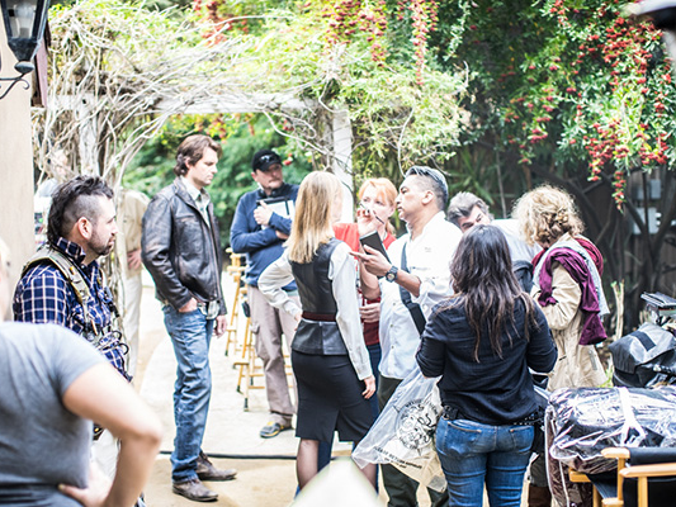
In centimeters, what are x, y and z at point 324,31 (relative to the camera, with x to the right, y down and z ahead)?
(-12, -188, 650)

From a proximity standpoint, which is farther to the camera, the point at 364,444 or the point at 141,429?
the point at 364,444

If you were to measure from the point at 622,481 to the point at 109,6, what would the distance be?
5.02 metres

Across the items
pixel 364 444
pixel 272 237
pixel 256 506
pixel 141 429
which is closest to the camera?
pixel 141 429

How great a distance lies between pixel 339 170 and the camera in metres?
6.51

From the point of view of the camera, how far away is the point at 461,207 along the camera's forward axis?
495 cm

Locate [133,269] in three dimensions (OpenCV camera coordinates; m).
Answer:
(-1.74, 0.14, 6.55)

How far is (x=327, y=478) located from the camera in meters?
1.32

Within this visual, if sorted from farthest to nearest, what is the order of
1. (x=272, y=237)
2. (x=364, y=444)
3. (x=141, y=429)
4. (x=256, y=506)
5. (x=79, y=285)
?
1. (x=272, y=237)
2. (x=256, y=506)
3. (x=364, y=444)
4. (x=79, y=285)
5. (x=141, y=429)

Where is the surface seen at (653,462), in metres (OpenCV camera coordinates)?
(1.12, 0.74, 2.73)

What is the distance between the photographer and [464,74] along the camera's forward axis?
7.28 metres

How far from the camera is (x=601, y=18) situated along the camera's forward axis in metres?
6.62

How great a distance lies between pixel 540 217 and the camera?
162 inches

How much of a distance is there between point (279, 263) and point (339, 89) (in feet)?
8.35

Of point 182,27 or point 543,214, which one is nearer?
point 543,214

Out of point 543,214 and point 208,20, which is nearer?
point 543,214

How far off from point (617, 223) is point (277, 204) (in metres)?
4.47

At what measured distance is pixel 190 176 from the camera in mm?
4777

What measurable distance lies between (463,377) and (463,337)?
0.17 m

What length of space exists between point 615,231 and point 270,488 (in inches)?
213

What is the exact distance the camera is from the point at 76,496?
5.82 feet

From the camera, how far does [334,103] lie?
6375mm

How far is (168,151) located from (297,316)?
12353 millimetres
